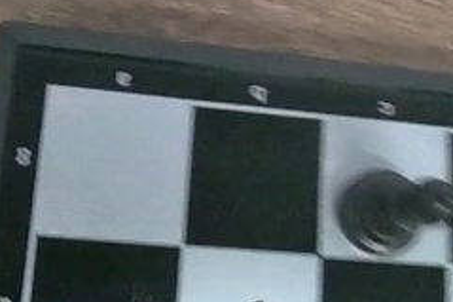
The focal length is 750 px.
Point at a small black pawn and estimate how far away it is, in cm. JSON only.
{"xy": [387, 207], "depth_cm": 16.2}
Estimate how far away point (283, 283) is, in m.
0.165
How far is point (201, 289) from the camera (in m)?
0.161
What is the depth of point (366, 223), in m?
0.165
